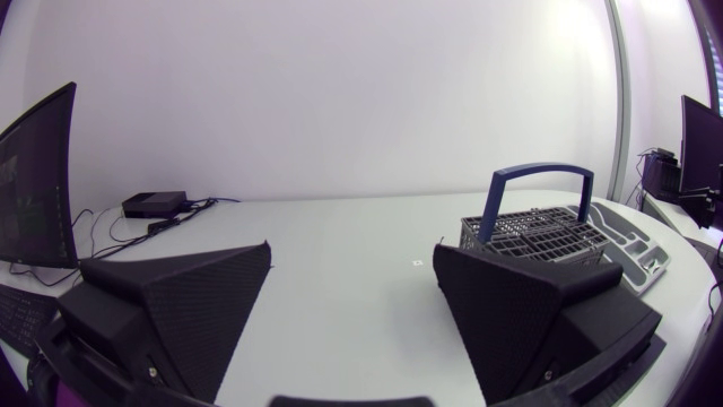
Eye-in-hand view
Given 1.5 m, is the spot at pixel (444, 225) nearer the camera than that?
yes
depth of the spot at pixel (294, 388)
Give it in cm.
21
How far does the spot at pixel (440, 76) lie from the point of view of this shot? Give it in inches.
28
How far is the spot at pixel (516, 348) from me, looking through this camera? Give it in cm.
5
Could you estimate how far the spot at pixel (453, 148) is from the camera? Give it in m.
0.79
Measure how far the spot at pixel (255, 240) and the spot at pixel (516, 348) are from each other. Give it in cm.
57
